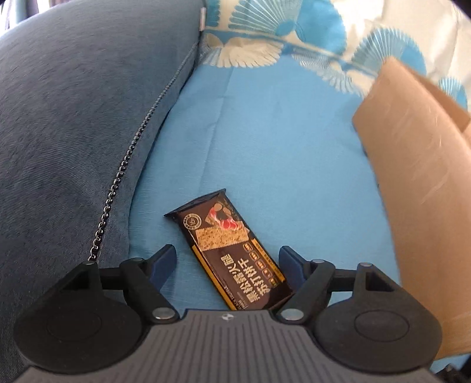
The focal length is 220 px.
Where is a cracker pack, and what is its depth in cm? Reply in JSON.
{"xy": [228, 250], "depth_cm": 14.7}
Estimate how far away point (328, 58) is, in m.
0.397
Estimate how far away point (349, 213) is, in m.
0.199
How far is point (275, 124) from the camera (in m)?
0.257
